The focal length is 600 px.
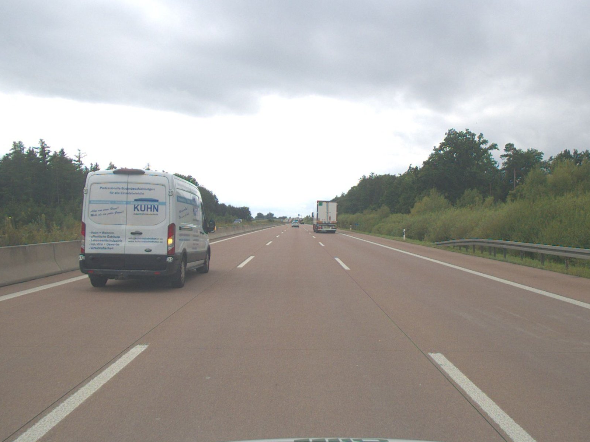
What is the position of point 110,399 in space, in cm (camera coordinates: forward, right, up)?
(514, -157, -145)

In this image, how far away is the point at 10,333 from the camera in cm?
803

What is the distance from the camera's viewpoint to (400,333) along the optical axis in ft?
27.1

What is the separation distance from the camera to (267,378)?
5851 mm

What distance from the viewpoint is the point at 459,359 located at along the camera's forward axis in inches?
267

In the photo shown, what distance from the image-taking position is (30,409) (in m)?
4.87

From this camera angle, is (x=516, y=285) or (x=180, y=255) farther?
(x=516, y=285)

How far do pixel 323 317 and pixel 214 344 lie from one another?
8.70 ft

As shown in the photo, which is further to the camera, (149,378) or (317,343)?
(317,343)

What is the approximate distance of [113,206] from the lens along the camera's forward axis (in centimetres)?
1017

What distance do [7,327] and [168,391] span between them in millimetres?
4176

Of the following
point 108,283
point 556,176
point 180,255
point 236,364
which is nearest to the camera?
point 236,364

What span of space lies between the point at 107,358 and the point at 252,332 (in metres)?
2.22

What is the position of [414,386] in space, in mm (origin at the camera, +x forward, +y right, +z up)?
(5580, 1123, -1481)

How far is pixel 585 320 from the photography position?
950 cm

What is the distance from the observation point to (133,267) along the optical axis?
10164mm

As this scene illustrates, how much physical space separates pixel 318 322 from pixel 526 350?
3099 mm

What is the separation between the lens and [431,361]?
21.7 feet

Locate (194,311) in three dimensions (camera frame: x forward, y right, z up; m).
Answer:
(10.17, -1.70, -1.46)

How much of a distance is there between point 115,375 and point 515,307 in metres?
7.68

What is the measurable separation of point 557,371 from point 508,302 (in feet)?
18.2

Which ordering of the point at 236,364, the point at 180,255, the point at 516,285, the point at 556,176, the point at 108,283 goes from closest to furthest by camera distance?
1. the point at 236,364
2. the point at 108,283
3. the point at 180,255
4. the point at 516,285
5. the point at 556,176
